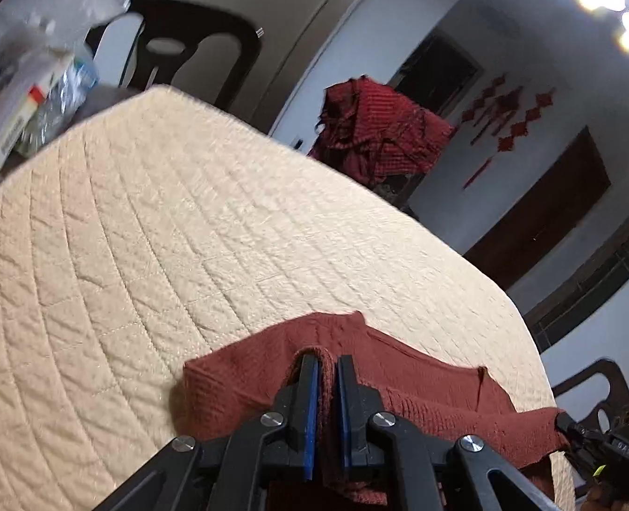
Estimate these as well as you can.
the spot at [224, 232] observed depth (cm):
23
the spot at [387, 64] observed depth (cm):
145
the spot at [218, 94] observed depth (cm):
52
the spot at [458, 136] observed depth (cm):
274
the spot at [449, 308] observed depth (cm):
36
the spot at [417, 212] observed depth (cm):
299
